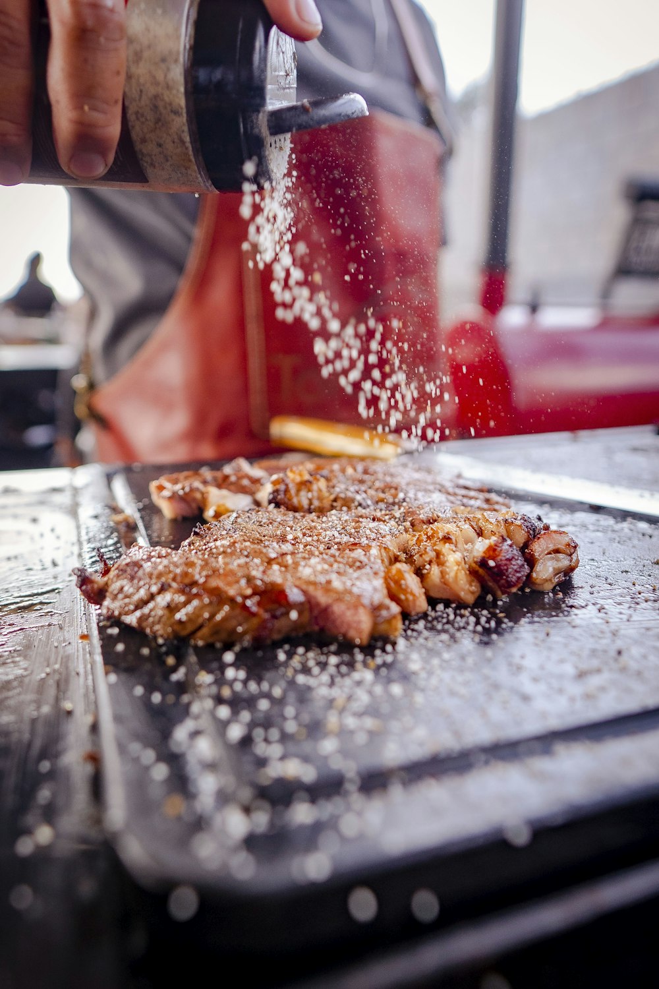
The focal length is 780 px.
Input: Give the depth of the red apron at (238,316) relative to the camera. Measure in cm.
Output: That's 86.2 cm.
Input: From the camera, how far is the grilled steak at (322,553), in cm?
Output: Somewhere near 35.5 cm.
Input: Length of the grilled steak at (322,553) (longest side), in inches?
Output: Roughly 8.8 in at its longest.
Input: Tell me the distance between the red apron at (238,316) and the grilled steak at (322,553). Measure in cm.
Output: 56.3 cm
